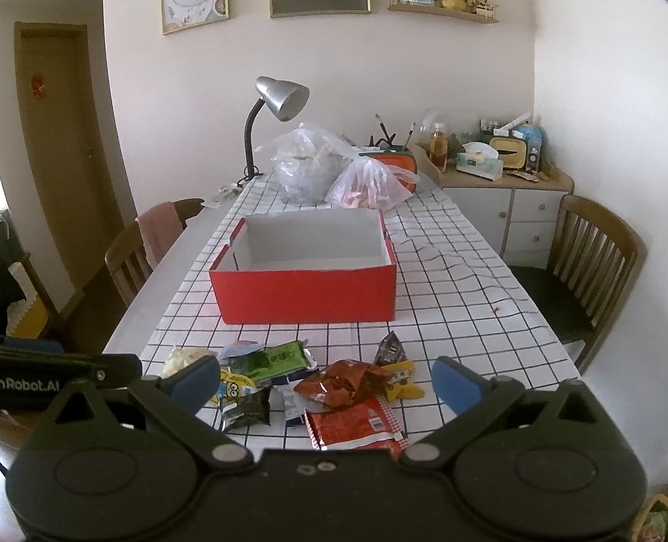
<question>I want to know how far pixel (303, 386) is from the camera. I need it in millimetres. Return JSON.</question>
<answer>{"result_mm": 359}</answer>
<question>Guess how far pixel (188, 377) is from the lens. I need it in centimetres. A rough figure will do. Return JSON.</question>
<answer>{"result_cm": 10}</answer>
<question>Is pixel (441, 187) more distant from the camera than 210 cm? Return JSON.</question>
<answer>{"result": false}</answer>
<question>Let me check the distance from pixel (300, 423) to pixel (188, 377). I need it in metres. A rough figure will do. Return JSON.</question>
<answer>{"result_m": 0.28}</answer>
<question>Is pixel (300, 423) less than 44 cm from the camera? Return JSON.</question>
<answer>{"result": true}</answer>
